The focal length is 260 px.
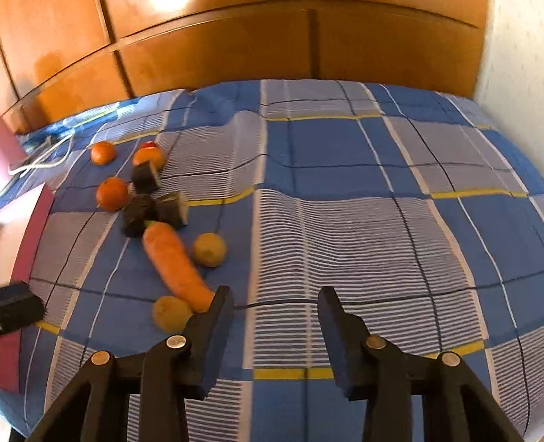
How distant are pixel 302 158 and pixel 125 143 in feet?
0.94

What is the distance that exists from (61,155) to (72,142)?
0.04m

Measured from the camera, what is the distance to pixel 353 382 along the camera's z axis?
60 millimetres

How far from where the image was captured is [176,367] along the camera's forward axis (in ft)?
0.21

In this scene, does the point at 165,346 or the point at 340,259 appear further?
the point at 340,259

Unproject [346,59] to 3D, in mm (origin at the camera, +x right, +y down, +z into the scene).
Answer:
(140, -306, 409)

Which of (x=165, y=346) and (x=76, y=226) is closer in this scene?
(x=165, y=346)

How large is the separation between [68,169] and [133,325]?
345 millimetres

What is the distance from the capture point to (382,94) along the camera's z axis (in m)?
0.36

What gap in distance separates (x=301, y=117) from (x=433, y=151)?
18.3cm

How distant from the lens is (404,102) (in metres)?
0.35

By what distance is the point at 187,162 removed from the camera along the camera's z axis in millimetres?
299

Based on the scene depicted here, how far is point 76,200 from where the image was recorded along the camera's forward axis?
0.28m

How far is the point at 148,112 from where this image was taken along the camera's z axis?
40.0 centimetres

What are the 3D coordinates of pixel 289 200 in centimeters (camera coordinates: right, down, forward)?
(1.6, -1.9, 23.2)

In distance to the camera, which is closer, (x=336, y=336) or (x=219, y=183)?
(x=336, y=336)

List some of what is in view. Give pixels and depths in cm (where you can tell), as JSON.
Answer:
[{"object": "carrot", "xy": [173, 262], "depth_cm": 18.0}, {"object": "tray", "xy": [33, 224]}, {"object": "bed", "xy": [407, 224], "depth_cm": 20.6}]

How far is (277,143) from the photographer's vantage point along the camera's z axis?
0.972 ft
